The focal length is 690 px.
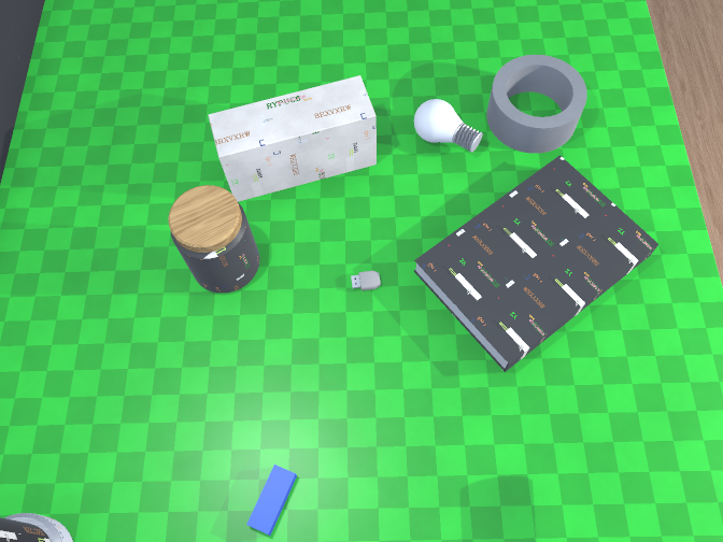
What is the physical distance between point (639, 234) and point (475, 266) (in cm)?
17.9

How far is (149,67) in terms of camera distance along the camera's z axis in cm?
89.0

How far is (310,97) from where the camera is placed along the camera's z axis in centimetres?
74.5

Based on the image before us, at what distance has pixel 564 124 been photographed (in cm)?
77.4

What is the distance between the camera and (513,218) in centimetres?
74.8

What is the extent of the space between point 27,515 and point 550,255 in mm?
567

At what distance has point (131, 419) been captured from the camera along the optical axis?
0.692 meters

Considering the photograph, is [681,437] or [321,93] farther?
[321,93]

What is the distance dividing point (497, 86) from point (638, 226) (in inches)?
8.81

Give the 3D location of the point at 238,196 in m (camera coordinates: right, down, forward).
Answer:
(-0.141, -0.086, 0.788)

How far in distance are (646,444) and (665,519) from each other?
0.226 feet

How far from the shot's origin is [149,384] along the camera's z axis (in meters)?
0.707

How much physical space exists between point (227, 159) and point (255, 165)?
35mm

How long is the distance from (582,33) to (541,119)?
19.6 centimetres

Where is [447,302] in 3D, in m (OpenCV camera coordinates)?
(0.090, 0.033, 0.730)

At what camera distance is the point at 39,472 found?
0.672 m

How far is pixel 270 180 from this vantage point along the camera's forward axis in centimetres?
77.9

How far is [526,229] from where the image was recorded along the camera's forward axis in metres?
0.742

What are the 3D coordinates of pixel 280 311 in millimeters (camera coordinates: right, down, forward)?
(-87, 43, 738)
